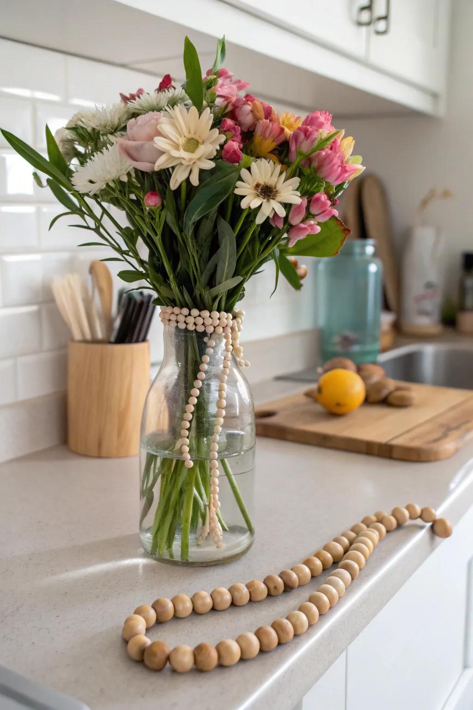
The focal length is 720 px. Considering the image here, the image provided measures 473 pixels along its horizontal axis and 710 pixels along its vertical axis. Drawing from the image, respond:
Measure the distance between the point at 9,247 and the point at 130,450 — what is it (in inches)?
13.8

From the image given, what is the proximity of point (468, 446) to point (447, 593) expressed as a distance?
27 cm

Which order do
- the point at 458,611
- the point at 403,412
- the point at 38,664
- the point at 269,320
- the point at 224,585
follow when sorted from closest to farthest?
the point at 38,664 → the point at 224,585 → the point at 458,611 → the point at 403,412 → the point at 269,320

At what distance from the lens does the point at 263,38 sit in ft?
3.48

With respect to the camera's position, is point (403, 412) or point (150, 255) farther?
point (403, 412)

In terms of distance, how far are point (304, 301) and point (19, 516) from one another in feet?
3.68

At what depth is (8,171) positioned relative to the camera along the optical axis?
3.40ft

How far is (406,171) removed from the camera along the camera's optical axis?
2111 mm

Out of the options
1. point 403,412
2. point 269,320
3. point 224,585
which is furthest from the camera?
point 269,320

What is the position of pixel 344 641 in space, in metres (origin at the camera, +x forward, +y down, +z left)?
(0.66, 0.26, -0.10)

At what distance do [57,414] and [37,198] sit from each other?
338 millimetres

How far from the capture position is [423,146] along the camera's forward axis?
2076 mm

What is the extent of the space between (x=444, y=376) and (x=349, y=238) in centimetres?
48

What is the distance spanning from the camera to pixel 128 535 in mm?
818

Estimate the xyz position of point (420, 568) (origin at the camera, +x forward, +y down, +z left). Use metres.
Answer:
(0.88, 0.26, -0.23)

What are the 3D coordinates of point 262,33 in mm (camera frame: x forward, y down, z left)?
(1058, -472, -38)

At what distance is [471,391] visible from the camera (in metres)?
1.55

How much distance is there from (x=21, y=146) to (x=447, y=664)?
34.7 inches

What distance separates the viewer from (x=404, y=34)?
1.54m

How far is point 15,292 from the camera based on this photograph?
1065 millimetres

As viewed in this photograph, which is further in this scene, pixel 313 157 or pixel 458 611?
pixel 458 611

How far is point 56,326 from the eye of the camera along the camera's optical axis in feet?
3.73

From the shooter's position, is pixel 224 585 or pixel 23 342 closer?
pixel 224 585
